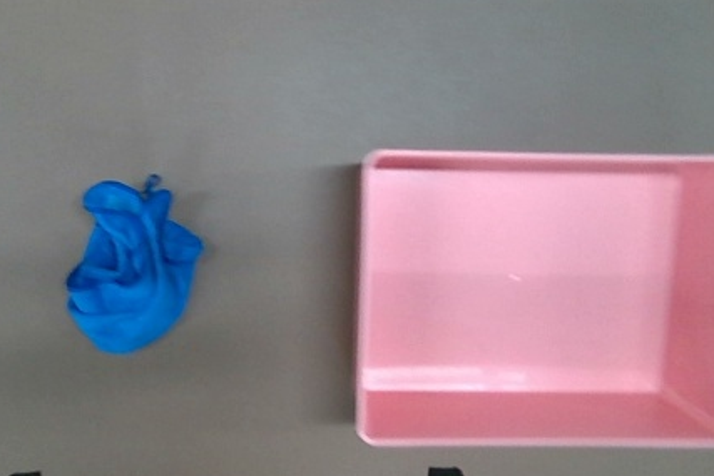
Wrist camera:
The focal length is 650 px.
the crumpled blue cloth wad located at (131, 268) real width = 4 inches
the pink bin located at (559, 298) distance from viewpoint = 24 inches
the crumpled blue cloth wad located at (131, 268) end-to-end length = 7 inches
